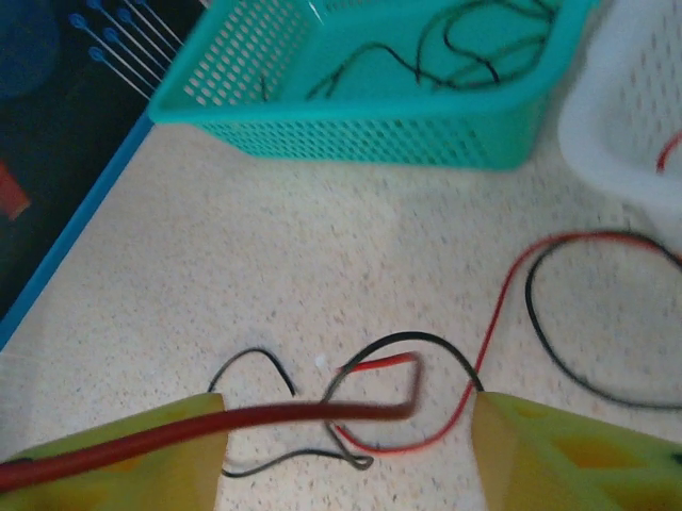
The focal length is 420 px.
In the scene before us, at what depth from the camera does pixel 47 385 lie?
1.494 ft

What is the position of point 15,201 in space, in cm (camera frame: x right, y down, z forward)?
(-45.6, -8.1, 57.5)

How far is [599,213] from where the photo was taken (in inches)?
9.87

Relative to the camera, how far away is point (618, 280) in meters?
0.230

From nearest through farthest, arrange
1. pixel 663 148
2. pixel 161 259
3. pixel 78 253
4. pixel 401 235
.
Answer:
pixel 663 148
pixel 401 235
pixel 161 259
pixel 78 253

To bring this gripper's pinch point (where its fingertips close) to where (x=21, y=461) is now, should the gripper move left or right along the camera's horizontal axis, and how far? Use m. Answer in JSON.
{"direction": "left", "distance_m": 0.052}

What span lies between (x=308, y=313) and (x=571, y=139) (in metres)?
0.218

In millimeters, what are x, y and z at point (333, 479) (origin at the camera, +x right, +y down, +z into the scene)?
(-6, 138, 259)

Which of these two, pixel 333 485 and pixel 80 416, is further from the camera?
pixel 80 416

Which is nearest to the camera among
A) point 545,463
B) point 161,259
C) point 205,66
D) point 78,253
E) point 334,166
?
point 545,463

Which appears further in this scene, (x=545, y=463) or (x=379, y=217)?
(x=379, y=217)

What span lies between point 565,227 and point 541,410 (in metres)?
0.210

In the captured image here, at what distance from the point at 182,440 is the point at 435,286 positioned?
0.230m

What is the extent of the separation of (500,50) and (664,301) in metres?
0.233

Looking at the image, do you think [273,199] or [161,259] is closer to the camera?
[273,199]

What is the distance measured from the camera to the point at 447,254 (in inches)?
11.36

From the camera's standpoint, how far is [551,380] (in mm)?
225

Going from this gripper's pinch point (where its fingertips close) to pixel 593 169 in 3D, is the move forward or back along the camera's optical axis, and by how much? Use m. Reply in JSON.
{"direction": "forward", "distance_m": 0.063}

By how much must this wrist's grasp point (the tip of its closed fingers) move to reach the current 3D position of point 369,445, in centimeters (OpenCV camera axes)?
(1.5, 8.1, 16.5)

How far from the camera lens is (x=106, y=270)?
49.8 cm

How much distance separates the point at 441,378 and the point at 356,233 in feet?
0.438

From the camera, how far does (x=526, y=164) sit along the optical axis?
288mm

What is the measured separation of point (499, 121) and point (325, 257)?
16.8cm

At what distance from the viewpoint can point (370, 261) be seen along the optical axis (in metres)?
0.318

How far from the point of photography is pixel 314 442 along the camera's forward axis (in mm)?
276

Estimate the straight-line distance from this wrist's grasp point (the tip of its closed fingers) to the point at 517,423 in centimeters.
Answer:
3.6

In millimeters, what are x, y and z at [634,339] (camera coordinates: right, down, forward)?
(152, 41, 215)
